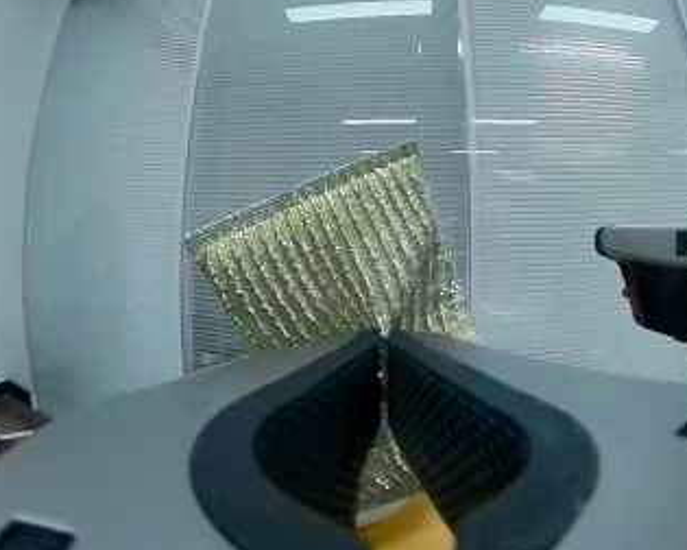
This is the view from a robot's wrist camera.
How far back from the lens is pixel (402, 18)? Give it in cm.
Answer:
100.1 cm
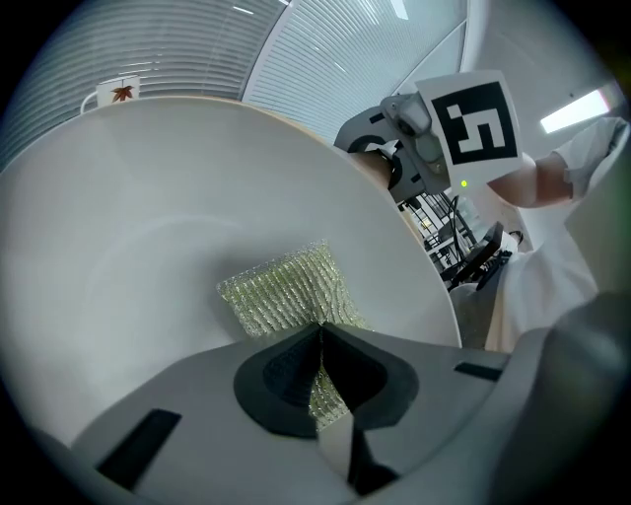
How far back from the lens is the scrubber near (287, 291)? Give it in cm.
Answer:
11.6 cm
